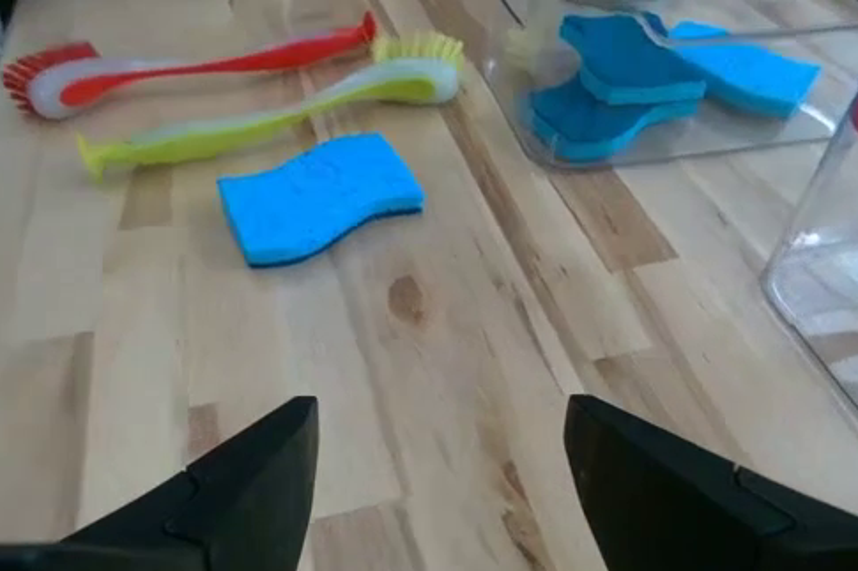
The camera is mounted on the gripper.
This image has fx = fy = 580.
For this photo, is the sponge at (298, 204) or the red brush handle closer to the camera? Use a full sentence.

Measured from the camera, the closer of the sponge at (298, 204) and the red brush handle is the sponge.

